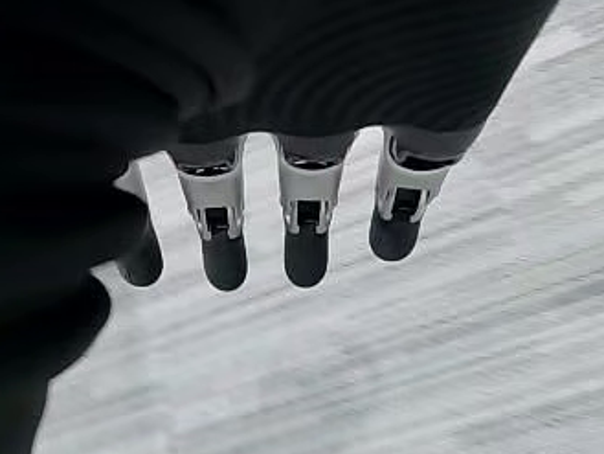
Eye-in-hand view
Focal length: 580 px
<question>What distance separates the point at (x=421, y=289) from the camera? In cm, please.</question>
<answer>Approximately 60.7 centimetres.</answer>
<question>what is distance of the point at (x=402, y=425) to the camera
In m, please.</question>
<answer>Maybe 0.582 metres.</answer>
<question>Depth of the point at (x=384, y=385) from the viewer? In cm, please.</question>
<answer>59.4 centimetres, roughly.</answer>
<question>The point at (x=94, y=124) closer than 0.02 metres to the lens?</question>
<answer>no</answer>
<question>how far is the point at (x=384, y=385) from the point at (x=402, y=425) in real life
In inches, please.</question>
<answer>The distance is about 1.7 inches.</answer>
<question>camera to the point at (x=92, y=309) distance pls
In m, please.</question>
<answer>Around 0.070 metres.</answer>
